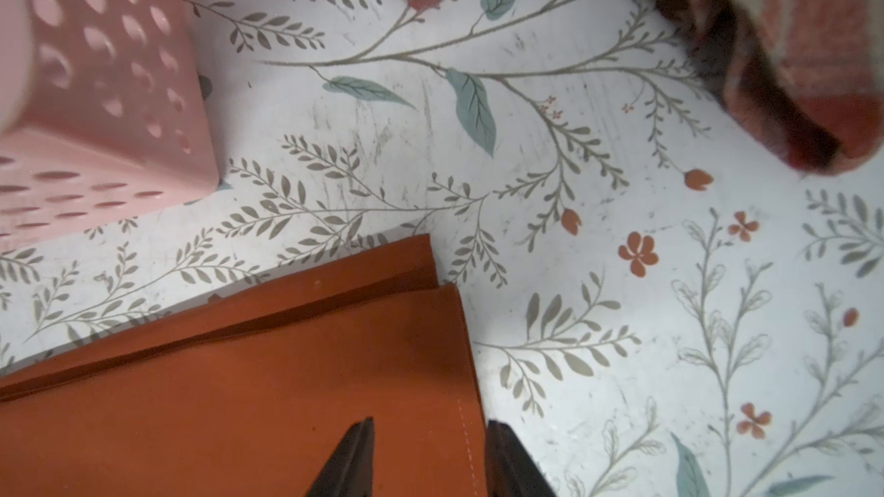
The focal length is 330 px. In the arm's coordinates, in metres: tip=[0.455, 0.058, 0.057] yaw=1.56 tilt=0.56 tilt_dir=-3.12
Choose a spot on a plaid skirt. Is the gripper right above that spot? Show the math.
Plaid skirt: pixel (819, 39)
Going straight down, the gripper lands at: (439, 389)
Gap right in the image ≈ 0.131 m
Gap up in the image ≈ 0.122 m
Image right, in the arm's axes = (cos(yaw), sin(yaw)) = (cos(1.56), sin(1.56)) = (0.011, 1.000)
Image up, in the arm's axes = (-sin(yaw), cos(yaw)) = (-1.000, 0.011)
Move = gap right × image right + gap up × image up = 0.131 × (0.011, 1.000) + 0.122 × (-1.000, 0.011) = (-0.121, 0.132) m
New position = tip + move = (0.455, 0.058) + (-0.121, 0.132) = (0.334, 0.190) m
Length of the move = √((-0.121)² + 0.132²) = 0.179 m
Lined up (within 0.02 m)? 0.179 ≥ 0.02, so no
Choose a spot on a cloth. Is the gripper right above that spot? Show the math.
Cloth: pixel (230, 422)
Going straight down, the gripper lands at: (439, 389)
Gap right in the image ≈ -0.091 m
Gap up in the image ≈ -0.014 m
Image right, in the arm's axes = (cos(yaw), sin(yaw)) = (cos(1.56), sin(1.56)) = (0.011, 1.000)
Image up, in the arm's axes = (-sin(yaw), cos(yaw)) = (-1.000, 0.011)
Move = gap right × image right + gap up × image up = -0.091 × (0.011, 1.000) + (-0.014) × (-1.000, 0.011) = (0.013, -0.091) m
New position = tip + move = (0.455, 0.058) + (0.013, -0.091) = (0.468, -0.033) m
Length of the move = √(0.013² + (-0.091)²) = 0.092 m
Lined up (within 0.02 m)? 0.092 ≥ 0.02, so no
